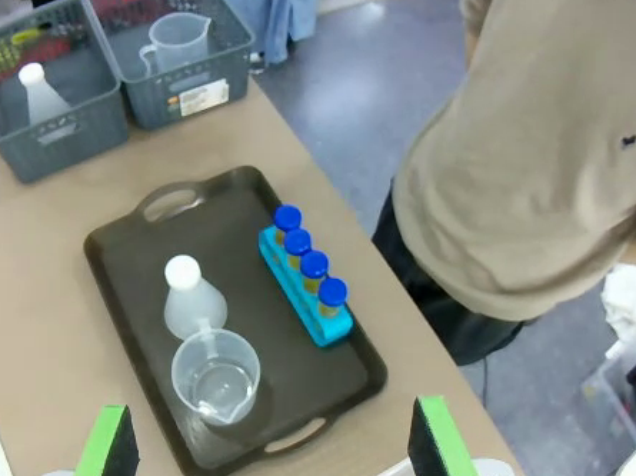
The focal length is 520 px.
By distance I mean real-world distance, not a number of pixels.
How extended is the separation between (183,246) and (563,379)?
1.465 metres

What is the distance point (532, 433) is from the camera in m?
1.524

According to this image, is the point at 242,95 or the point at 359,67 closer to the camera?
the point at 242,95

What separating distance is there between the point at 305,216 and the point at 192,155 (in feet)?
0.696

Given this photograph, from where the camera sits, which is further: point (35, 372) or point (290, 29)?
point (290, 29)

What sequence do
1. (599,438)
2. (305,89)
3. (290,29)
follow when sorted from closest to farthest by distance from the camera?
(599,438) → (290,29) → (305,89)

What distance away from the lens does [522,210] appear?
0.600 m

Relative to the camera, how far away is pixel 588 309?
5.785 ft

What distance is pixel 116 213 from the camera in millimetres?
747

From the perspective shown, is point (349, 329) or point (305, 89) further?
point (305, 89)

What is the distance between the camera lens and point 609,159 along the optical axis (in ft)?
1.534

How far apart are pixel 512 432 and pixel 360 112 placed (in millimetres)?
1366

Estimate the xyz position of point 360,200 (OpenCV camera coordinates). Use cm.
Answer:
(15.9, -13.7, 191.4)

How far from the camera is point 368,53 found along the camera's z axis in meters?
2.320

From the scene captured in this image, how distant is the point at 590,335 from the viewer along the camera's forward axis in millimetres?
1718

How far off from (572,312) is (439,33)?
1517mm

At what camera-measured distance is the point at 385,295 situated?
726 millimetres

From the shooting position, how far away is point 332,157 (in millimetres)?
1995

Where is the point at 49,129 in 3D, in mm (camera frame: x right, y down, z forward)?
(-392, -166, 685)

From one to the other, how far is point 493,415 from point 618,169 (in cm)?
127.6

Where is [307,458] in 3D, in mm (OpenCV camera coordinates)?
(-9, 272, 605)

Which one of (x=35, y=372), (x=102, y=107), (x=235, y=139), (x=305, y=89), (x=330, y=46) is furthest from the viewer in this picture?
(x=330, y=46)

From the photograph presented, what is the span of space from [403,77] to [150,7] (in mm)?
1534
